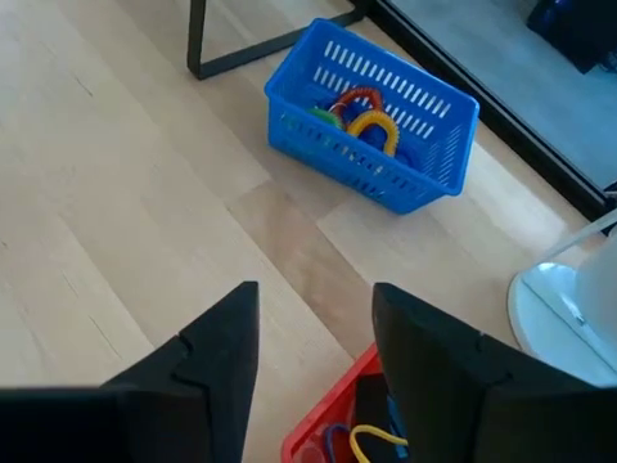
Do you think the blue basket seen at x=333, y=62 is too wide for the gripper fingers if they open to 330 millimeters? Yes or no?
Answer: no
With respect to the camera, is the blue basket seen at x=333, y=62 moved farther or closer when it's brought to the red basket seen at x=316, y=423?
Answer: closer
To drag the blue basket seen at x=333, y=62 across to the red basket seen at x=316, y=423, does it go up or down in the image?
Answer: down
